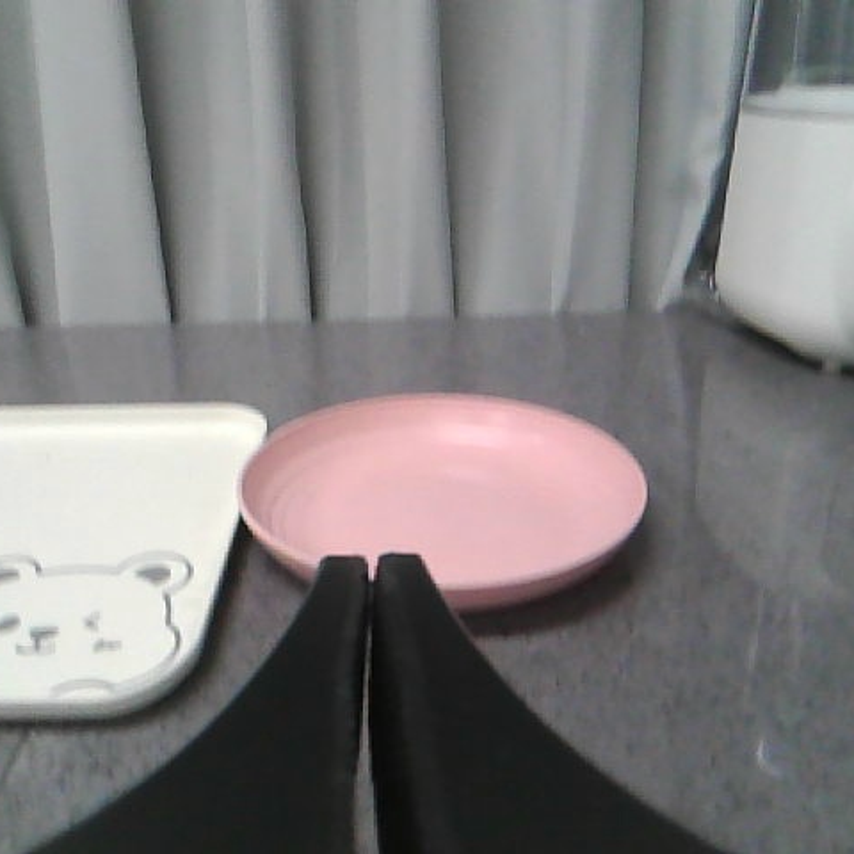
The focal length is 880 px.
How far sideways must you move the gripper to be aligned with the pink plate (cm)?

right: 7.4 centimeters

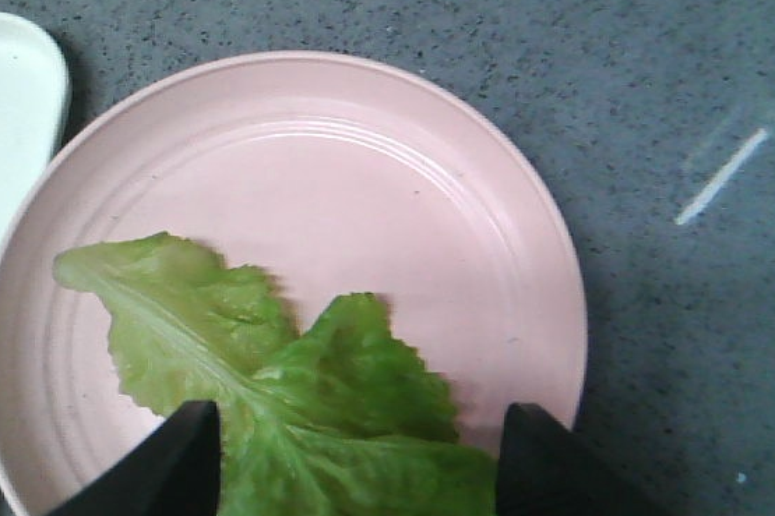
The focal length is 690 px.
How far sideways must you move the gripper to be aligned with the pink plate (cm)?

left: 1.1 centimeters

